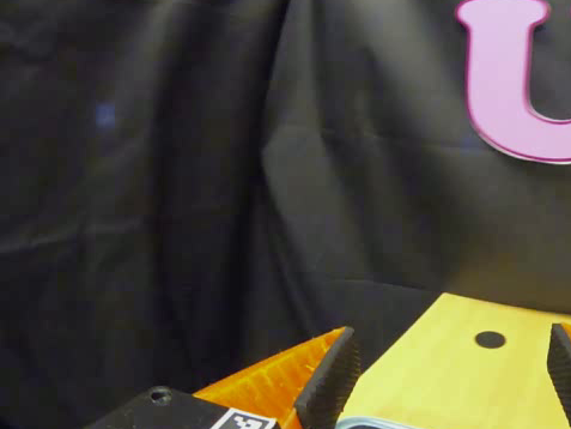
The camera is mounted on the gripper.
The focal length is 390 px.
From the lens, the spot at pixel x=214, y=10 is about sixty-two centimetres away.
Comparing how far the spot at pixel x=283, y=201 and the wooden table near x=461, y=375 are from the camera, the nearer is the wooden table near x=461, y=375.
The spot at pixel x=175, y=58 appears at a camera distance of sixty-one centimetres.
Relative to the camera, the spot at pixel x=200, y=121 sits at a depth of sixty-nine centimetres.
In this image, the depth of the spot at pixel x=401, y=228 is roughly seventy-four centimetres.
Of the two, the spot at pixel x=280, y=60 and the spot at pixel x=131, y=125, the one nearest the camera is the spot at pixel x=131, y=125.
The straight-line distance between the spot at pixel x=401, y=228 and the wooden table near x=461, y=375 is thirty-six centimetres.
